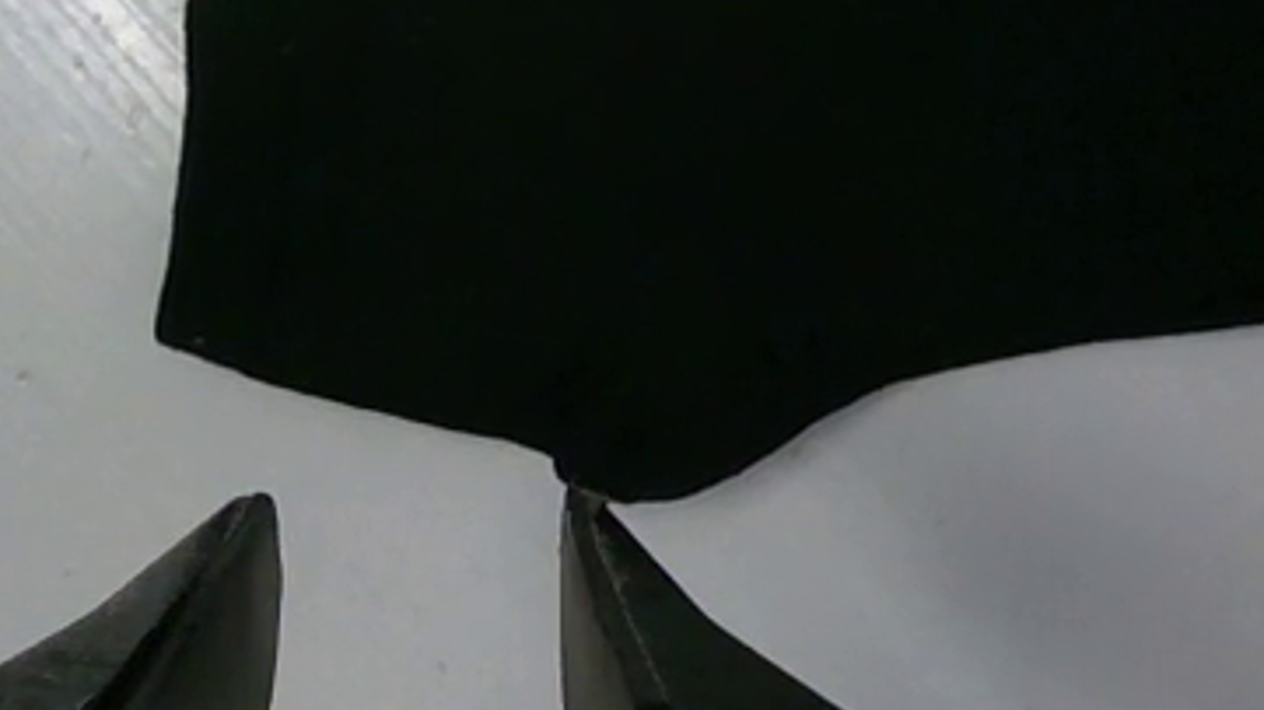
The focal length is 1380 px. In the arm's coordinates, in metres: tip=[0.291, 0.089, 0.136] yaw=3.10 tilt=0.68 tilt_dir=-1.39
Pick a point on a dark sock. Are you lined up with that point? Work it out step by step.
Dark sock: at (1199, 61)
Where the gripper would land if lowered straight down: (555, 325)
Gap right in the picture ≈ 0.111 m
Gap up in the picture ≈ 0.051 m
Picture right, in the arm's axes = (cos(yaw), sin(yaw)) = (cos(3.10), sin(3.10)) = (-0.999, 0.042)
Picture up, in the arm's axes = (-sin(yaw), cos(yaw)) = (-0.042, -0.999)
Move = gap right * picture right + gap up * picture up = 0.111 * (-0.999, 0.042) + 0.051 * (-0.042, -0.999) = (-0.113, -0.046) m
Target = tip + move = (0.291, 0.089) + (-0.113, -0.046) = (0.178, 0.043) m
Distance to move = sqrt((-0.113)^2 + (-0.046)^2) = 0.122 m
Lined up (within 0.02 m)? 0.122 >= 0.02, so no
